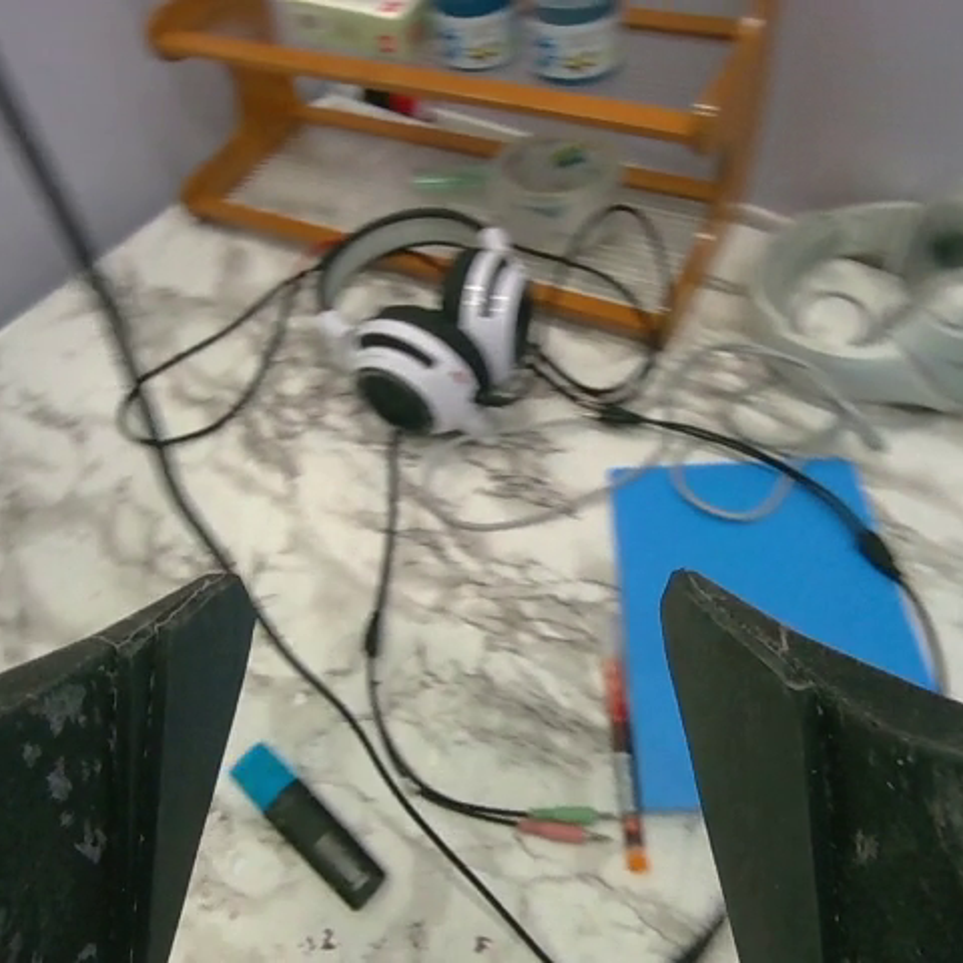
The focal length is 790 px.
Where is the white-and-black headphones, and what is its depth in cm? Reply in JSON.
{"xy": [426, 366], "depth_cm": 51.0}
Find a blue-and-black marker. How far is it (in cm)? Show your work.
Position in the image: (301, 821)
Edges: (243, 756), (372, 894)
Span in the image = √((372 - 243)² + (894 - 756)²) = 189 px
Real span ≈ 10.5 cm
Distance from the camera = focal length · real span / span in the image = 790 · 10.5 / 189 = 43.9 cm
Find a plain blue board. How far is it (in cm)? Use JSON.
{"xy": [793, 562], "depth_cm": 47.6}
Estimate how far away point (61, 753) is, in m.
0.089
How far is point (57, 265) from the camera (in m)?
0.783
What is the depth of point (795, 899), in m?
0.087
